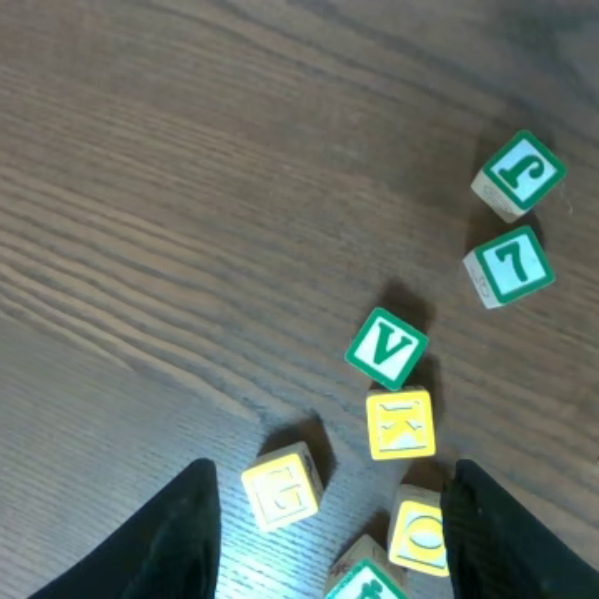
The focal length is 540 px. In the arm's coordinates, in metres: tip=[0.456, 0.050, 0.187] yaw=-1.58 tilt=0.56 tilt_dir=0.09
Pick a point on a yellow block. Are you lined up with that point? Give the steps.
Yellow block: pixel (398, 410)
Going straight down, the gripper lands at: (346, 400)
Error right in the picture ≈ 0.025 m
Error up in the picture ≈ -0.002 m
Picture right, in the arm's axes = (cos(yaw), sin(yaw)) = (cos(-1.58), sin(-1.58)) = (-0.009, -1.000)
Picture up, in the arm's axes = (-sin(yaw), cos(yaw)) = (1.000, -0.009)
Move = error right · picture right + error up · picture up = 0.025 · (-0.009, -1.000) + (-0.002) · (1.000, -0.009) = (-0.002, -0.025) m
Goal = tip + move = (0.456, 0.050) + (-0.002, -0.025) = (0.454, 0.025) m
Length of the move = √((-0.002)² + (-0.025)²) = 0.025 m
Lined up (within 0.02 m)? 0.025 ≥ 0.02, so no
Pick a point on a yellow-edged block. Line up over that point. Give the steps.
Yellow-edged block: pixel (280, 480)
Going straight down, the gripper lands at: (346, 400)
Error right in the picture ≈ -0.031 m
Error up in the picture ≈ -0.035 m
Picture right, in the arm's axes = (cos(yaw), sin(yaw)) = (cos(-1.58), sin(-1.58)) = (-0.009, -1.000)
Picture up, in the arm's axes = (-sin(yaw), cos(yaw)) = (1.000, -0.009)
Move = error right · picture right + error up · picture up = -0.031 · (-0.009, -1.000) + (-0.035) · (1.000, -0.009) = (-0.035, 0.031) m
Goal = tip + move = (0.456, 0.050) + (-0.035, 0.031) = (0.421, 0.081) m
Length of the move = √((-0.035)² + 0.031²) = 0.047 m
Lined up before the move (within 0.02 m)? 0.047 ≥ 0.02, so no
